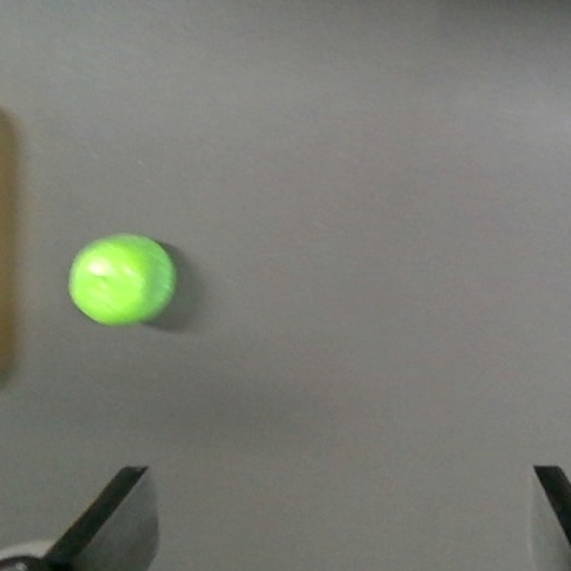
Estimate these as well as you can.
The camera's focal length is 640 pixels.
To keep the apple in the shot while discarding one half, right or left, which half goes?
Answer:
right
In a selfie-style mirrored version of this photo, is the apple on the left side?
Answer:
no
